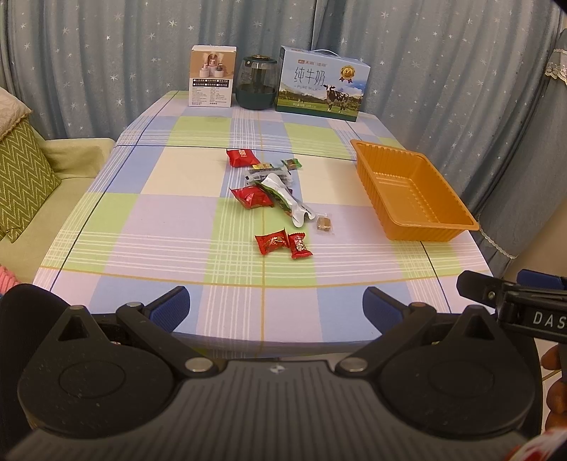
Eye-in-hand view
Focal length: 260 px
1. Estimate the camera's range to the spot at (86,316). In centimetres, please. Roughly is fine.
around 7 cm
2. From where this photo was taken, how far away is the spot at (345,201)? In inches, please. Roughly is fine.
around 20 in
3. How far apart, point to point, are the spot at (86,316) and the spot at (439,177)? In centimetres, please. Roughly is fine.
around 64 cm
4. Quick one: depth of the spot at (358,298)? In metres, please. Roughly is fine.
around 0.35 m
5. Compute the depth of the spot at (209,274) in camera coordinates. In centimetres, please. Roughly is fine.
around 34 cm
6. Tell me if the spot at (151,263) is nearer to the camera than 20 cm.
no
